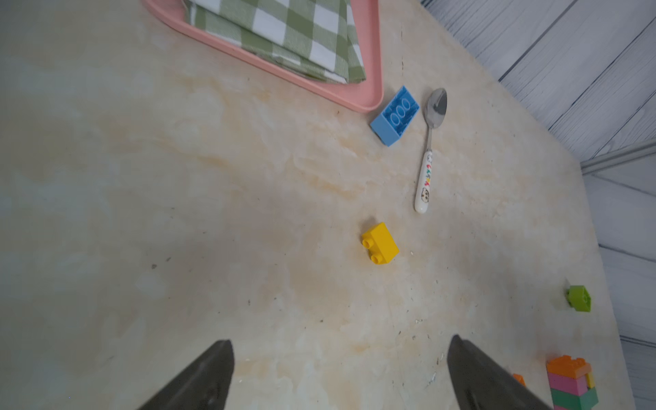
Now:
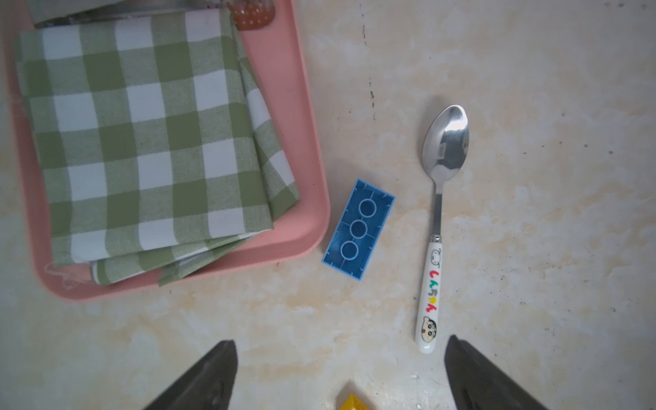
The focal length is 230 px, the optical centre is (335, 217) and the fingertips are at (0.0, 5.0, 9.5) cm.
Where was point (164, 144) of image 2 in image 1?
out of view
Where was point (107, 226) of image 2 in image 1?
out of view
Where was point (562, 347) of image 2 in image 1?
[478, 246]
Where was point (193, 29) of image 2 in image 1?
out of view
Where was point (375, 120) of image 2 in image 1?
[403, 76]
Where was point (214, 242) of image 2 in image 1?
[307, 63]
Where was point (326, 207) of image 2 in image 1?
[381, 93]
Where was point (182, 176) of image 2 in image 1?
[296, 9]
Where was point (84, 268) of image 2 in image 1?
[178, 2]
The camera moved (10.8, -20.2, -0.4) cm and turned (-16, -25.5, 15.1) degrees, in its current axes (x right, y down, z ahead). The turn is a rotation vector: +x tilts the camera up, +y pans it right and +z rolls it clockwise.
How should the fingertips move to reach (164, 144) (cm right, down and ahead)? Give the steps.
Same point in image 1: out of view, so can't triangulate
Estimated depth ~ 16.4 cm
Right of the camera ~ -12.2 cm
Down from the camera ~ -4.9 cm
From the fingertips = (right, down, depth) - fingertips = (-12.2, -4.9, 16.4) - (0.0, 5.0, 9.5) = (-12.2, -9.9, 6.9) cm
Is that point where the fingertips would close? no
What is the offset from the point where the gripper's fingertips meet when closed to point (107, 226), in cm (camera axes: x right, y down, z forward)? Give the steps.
Same point in image 1: out of view, so can't triangulate
Estimated depth ~ 16.2 cm
Right of the camera = (x - centre x) * depth / focal length = (107 - 335) * 16.2 / 230 = -16.1 cm
Down from the camera = (y - centre y) * depth / focal length = (226 - 217) * 16.2 / 230 = 0.6 cm
From the fingertips = (right, down, depth) - fingertips = (-16.1, 0.6, 16.2) - (0.0, 5.0, 9.5) = (-16.1, -4.4, 6.7) cm
Is that point where the fingertips would close? no
